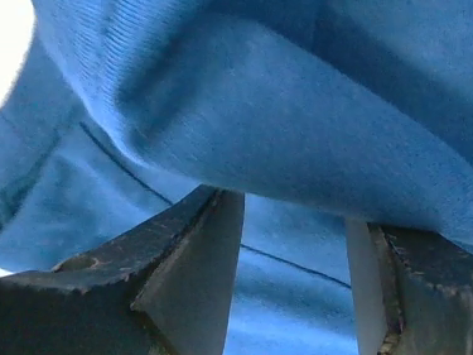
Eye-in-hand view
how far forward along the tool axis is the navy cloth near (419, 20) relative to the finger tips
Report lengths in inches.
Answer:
0.6 inches.
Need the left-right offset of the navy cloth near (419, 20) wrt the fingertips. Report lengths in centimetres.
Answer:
3.2 centimetres right.
